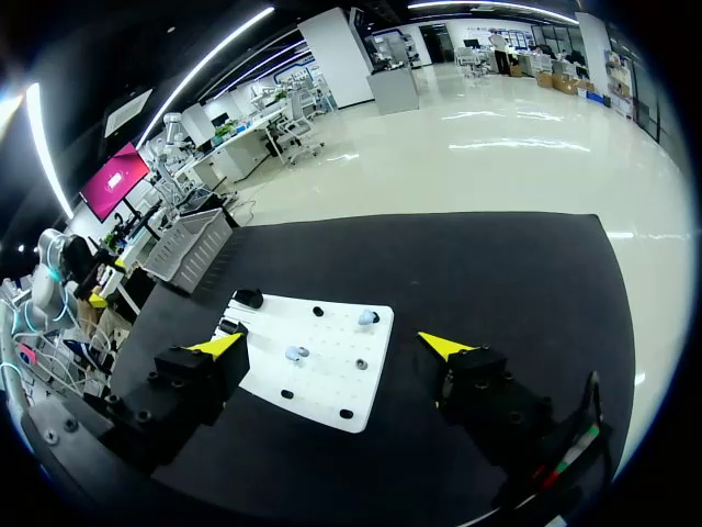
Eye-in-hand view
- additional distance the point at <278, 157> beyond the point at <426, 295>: 3.39m
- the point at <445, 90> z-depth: 3.38m
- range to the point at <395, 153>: 2.22m
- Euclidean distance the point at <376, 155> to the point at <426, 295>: 2.37m
